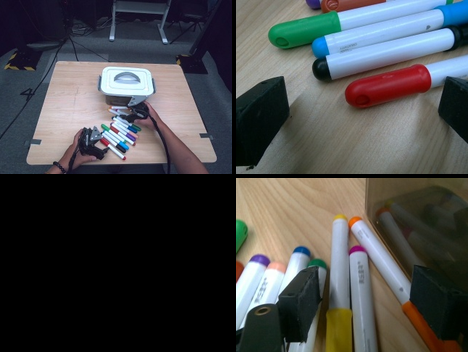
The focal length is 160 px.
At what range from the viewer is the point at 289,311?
6.2 cm

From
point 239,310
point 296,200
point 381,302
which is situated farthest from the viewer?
point 296,200

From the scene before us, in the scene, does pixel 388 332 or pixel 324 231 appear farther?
pixel 324 231

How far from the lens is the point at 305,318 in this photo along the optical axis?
6.9 cm

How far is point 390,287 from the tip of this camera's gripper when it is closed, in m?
0.03

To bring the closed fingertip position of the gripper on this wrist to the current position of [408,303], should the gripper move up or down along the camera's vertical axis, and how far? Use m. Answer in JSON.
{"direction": "down", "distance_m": 0.021}

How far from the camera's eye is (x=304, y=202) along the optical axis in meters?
0.17

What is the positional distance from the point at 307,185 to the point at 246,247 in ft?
0.33

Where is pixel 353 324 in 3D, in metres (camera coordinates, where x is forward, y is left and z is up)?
(0.106, -0.001, -0.040)

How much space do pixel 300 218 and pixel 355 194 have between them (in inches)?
2.74

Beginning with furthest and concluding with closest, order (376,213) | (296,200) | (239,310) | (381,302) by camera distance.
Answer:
(296,200), (376,213), (381,302), (239,310)

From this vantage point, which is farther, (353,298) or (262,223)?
(262,223)

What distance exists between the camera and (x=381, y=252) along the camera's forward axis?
0.416 feet

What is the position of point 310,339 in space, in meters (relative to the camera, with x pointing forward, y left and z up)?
(0.093, 0.025, -0.044)

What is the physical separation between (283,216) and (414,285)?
0.14m

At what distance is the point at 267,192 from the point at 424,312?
0.640 feet

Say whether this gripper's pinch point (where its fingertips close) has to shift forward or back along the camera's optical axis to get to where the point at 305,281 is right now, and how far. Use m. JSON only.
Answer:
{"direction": "back", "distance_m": 0.040}

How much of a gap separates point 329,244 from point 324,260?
0.02 metres

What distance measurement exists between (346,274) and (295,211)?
3.72 inches

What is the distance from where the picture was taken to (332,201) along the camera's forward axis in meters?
0.17

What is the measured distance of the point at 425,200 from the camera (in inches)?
3.74

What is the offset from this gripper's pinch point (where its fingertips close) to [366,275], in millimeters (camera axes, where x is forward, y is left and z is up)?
(7, -2, -1)

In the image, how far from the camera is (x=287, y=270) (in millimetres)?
115

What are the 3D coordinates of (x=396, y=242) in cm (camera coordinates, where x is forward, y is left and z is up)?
(13.0, -3.7, 1.8)

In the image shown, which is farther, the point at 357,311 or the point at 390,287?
the point at 390,287

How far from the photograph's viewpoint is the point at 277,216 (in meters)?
0.16

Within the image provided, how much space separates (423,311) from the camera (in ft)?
0.26
